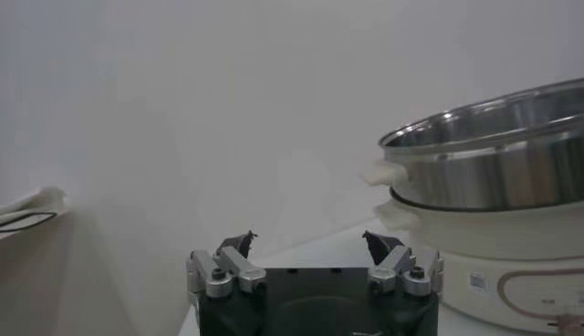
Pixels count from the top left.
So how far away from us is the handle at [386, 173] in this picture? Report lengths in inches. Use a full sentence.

The estimated depth of the handle at [386, 173] from the camera is 14.1 inches.

